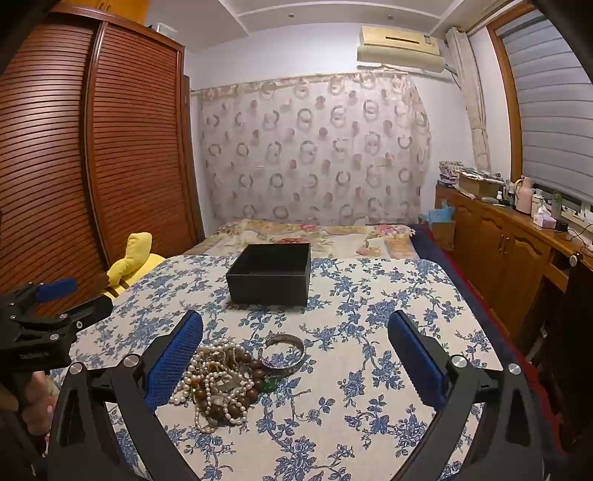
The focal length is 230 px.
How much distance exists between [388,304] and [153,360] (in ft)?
1.12

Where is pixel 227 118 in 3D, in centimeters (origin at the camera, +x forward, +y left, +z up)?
(196.9, 69.5, 133.6)

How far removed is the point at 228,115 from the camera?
6.431 ft

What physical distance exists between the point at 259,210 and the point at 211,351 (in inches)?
84.84

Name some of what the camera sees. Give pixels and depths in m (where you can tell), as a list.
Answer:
- silver bangle (285, 350)
- wooden wardrobe (92, 147)
- flowered cover (315, 232): 1.473 m
- cloth-covered table (370, 296): 0.364 m

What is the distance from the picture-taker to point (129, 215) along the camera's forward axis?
33.93 inches

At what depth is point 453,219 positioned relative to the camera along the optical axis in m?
1.60

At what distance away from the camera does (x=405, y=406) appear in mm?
174

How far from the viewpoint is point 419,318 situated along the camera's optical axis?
0.974 ft

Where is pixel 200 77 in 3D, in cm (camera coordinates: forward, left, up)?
(182.1, 104.8, 189.5)

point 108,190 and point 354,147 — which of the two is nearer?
point 108,190

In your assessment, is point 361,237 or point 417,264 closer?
point 417,264

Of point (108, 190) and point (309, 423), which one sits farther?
point (108, 190)

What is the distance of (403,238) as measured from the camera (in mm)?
1266

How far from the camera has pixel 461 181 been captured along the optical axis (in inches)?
56.93

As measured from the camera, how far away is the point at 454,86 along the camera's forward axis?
4.750 feet

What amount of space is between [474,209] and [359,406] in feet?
5.68

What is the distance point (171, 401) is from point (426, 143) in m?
2.43
